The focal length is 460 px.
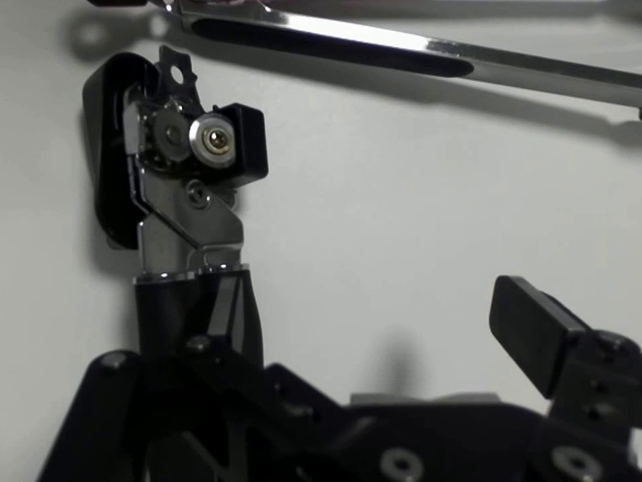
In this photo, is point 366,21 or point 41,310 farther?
point 366,21

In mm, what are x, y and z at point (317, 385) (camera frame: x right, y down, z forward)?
(-2, 60, 191)

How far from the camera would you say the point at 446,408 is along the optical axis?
92 mm

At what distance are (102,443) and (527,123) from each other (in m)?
0.228

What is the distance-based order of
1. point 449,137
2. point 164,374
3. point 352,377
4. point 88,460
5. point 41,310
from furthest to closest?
1. point 449,137
2. point 352,377
3. point 41,310
4. point 164,374
5. point 88,460

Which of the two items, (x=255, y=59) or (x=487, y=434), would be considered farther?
(x=255, y=59)

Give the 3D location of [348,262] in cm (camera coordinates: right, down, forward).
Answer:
(1.1, 0.9, 20.0)

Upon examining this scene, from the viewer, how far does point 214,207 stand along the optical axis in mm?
161

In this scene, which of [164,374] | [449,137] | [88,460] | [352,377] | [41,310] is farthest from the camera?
[449,137]

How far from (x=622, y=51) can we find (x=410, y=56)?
0.442ft

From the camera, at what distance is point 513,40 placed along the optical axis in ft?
0.775

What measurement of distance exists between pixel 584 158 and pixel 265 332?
181 mm

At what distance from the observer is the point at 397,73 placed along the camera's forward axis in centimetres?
21.6

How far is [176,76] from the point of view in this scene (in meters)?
0.169

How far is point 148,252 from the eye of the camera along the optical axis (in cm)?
14.7

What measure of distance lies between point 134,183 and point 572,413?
5.18 inches

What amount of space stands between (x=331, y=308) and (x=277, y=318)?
0.078 feet

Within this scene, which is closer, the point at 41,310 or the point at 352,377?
the point at 41,310

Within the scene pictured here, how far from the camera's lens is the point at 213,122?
0.156 m

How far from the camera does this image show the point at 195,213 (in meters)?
0.156

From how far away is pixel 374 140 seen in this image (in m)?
0.209

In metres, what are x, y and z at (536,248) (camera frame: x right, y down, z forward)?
(0.102, 0.003, 0.228)

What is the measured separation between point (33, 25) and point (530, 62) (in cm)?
20.6
